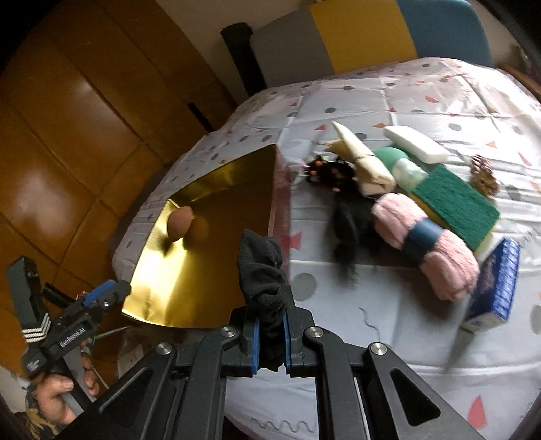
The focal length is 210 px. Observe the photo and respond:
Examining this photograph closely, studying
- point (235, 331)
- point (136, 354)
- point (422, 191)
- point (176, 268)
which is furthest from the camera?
point (136, 354)

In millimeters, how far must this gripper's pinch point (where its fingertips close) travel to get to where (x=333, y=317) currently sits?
90

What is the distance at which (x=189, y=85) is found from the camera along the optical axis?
1.028 metres

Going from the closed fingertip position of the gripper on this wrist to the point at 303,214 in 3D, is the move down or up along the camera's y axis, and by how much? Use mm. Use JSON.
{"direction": "up", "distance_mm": 64}

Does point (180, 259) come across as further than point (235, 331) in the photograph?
Yes

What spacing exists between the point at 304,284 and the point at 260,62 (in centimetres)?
110.2

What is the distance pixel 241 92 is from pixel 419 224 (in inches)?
61.75

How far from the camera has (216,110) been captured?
123.0 cm

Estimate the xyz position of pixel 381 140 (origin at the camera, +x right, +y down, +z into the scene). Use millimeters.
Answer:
(186, -158, 284)

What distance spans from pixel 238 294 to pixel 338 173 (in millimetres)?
196

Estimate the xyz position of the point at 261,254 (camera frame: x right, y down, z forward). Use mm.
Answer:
(-3, 8, 93)

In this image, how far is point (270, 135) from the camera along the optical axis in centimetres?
46.2

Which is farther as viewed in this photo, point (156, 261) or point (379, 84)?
point (379, 84)

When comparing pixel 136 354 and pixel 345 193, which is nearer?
pixel 345 193

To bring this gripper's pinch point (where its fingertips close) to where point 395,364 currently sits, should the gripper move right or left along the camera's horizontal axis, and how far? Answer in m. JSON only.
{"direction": "right", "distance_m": 0.044}

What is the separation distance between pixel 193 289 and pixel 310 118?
0.443 m

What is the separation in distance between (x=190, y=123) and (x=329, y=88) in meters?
0.964

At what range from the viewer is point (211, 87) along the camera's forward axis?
1.156m

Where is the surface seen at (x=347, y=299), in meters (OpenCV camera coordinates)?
(0.076, 0.062, 0.185)

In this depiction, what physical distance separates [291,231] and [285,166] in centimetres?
11.5

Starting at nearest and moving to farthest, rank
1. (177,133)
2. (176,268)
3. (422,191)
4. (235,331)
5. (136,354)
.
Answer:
(235,331), (422,191), (176,268), (136,354), (177,133)

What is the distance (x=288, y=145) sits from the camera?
1.294ft

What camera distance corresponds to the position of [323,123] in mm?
397

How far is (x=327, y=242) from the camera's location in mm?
231

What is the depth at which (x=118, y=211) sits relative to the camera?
84.0 centimetres

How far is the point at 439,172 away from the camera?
0.571 feet

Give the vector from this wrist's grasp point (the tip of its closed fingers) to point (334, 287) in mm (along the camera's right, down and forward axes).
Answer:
(64, 16, 69)
